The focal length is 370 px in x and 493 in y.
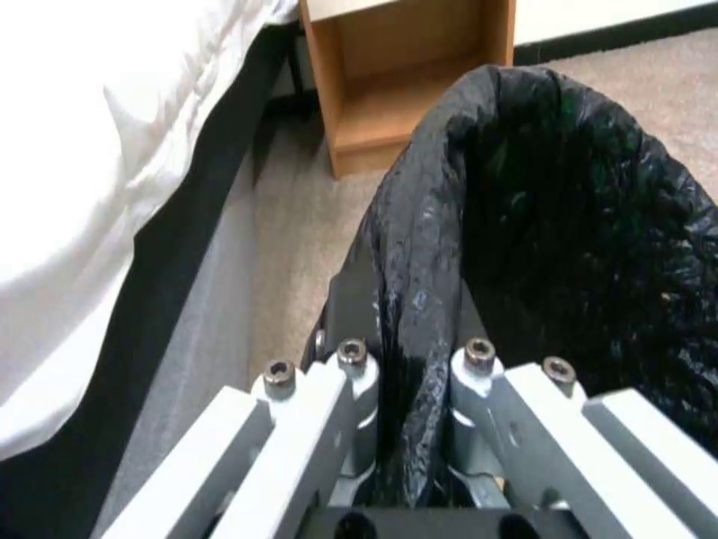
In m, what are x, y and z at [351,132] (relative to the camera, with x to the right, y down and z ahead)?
(-0.016, -0.241, 0.870)

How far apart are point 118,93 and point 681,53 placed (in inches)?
46.87

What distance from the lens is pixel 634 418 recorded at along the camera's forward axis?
73mm

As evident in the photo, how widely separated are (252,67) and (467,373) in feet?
2.152

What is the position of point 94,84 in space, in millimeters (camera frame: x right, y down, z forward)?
(-177, -92, 243)

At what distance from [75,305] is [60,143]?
71 mm

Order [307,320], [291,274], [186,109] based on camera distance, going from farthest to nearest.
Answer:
[291,274], [307,320], [186,109]

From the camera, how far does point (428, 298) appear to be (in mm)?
108

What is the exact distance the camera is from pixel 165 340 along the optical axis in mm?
398

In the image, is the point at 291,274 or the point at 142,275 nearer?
the point at 142,275

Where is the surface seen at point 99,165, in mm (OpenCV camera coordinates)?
(-168, -50, 235)

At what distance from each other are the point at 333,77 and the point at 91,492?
0.770 m

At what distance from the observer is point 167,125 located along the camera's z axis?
33.2 centimetres

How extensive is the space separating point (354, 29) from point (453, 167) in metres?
0.978

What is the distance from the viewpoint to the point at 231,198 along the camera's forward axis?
0.644 meters

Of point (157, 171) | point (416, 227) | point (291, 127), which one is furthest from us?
point (291, 127)

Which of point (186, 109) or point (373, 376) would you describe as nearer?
point (373, 376)

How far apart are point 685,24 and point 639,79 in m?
0.205

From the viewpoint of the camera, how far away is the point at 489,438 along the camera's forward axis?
9.2cm

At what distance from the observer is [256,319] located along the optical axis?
0.670 m

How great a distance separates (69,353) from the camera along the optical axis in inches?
8.33

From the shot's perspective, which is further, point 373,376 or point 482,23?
point 482,23

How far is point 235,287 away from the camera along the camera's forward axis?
1.942 ft
